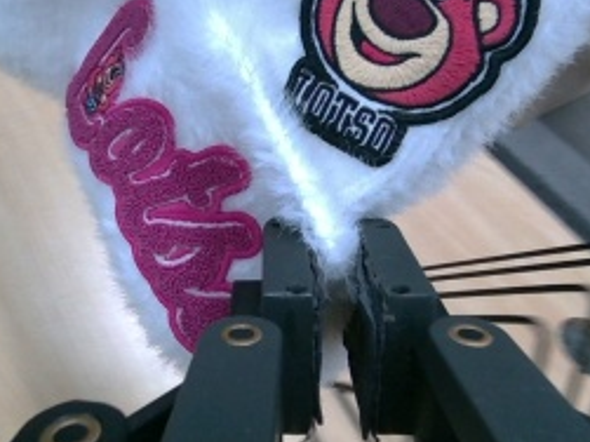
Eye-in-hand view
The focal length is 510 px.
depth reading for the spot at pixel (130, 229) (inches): 4.8
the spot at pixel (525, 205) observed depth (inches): 18.7
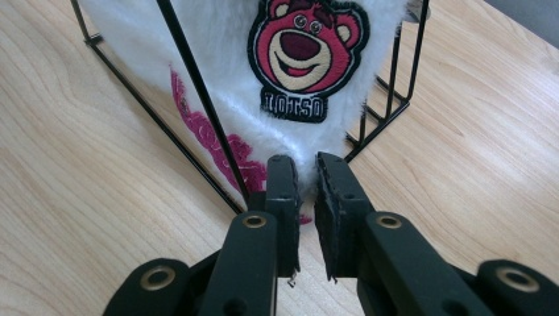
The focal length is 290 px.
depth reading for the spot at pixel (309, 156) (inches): 4.2
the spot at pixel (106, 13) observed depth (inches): 5.6
